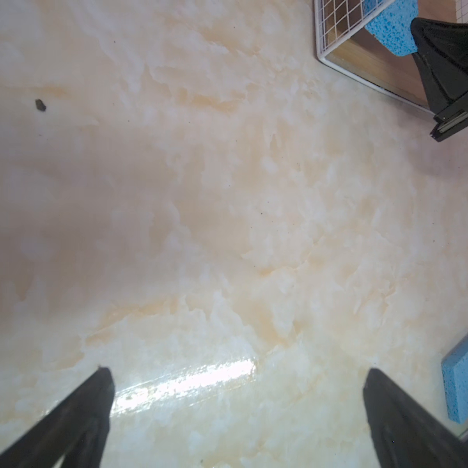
Along the direction of approach, how far does the light-blue sponge @ 387,26 lie ahead of the tips, in mm? -> Around 223mm to go.
Lateral shift needed to align the end effector with the light-blue sponge @ 387,26, in mm? -> Roughly 139mm to the right for the light-blue sponge @ 387,26.
